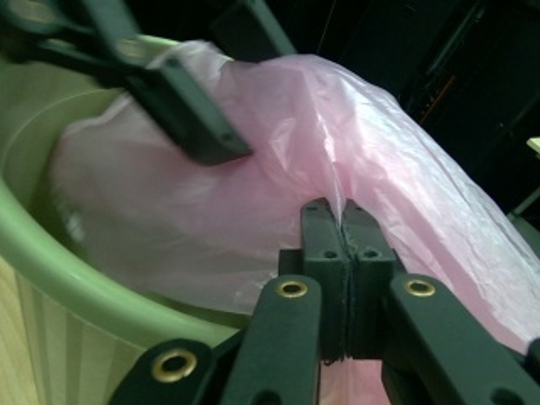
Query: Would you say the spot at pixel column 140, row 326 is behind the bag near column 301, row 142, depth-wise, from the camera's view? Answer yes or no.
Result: no
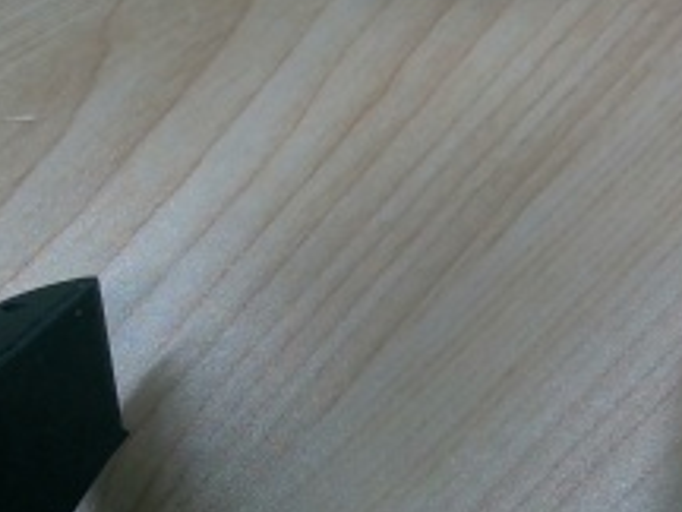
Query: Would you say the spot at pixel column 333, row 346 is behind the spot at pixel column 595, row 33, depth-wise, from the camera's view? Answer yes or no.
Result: no
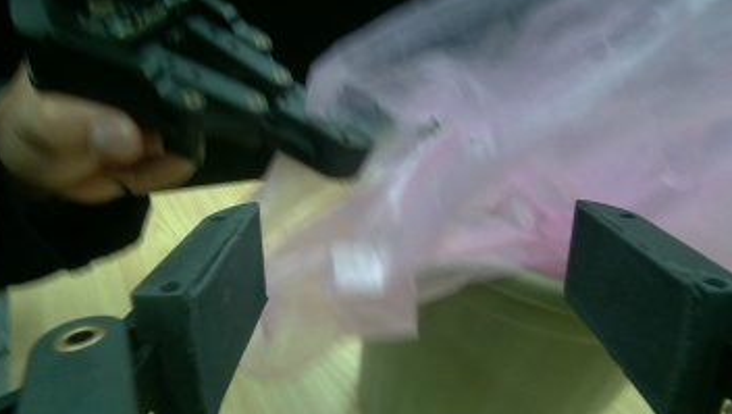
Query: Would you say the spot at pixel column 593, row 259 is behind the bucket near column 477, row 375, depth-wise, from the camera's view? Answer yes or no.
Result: no
